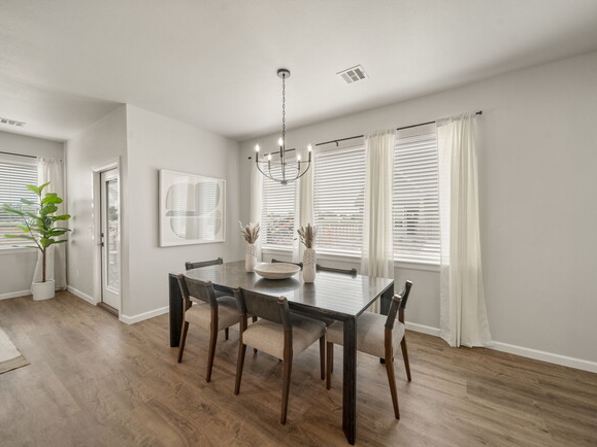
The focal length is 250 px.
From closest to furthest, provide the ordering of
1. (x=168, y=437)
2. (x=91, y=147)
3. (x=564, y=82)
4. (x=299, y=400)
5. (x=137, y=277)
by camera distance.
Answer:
(x=168, y=437), (x=299, y=400), (x=564, y=82), (x=137, y=277), (x=91, y=147)

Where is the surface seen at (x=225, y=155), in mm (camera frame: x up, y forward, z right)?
(1248, 4690, -1321)

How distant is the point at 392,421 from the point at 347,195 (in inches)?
102

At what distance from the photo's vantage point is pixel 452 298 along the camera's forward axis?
107 inches

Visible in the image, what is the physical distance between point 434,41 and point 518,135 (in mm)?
1308

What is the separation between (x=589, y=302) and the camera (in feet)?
7.19

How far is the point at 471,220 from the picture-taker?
2636 mm

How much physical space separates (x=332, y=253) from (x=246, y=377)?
1.98 metres

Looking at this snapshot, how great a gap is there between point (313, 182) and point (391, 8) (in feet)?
7.61

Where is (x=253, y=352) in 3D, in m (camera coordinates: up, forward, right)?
(-1.35, 2.67, -0.47)

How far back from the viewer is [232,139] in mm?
4812

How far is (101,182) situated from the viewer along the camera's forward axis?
4219 millimetres

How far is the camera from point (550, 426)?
1624 mm

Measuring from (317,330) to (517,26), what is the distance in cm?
285

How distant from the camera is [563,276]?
2.29 metres

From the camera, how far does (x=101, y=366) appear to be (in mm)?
2465

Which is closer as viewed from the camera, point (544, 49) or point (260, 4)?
point (260, 4)

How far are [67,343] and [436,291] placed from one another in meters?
4.23

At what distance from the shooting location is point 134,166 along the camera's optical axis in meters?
3.45

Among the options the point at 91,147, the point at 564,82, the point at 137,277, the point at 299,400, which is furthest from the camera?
the point at 91,147

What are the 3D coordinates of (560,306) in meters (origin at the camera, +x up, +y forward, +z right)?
(-0.78, 2.30, 2.47)

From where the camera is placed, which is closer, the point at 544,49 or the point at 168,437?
the point at 168,437

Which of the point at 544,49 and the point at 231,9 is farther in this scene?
the point at 544,49
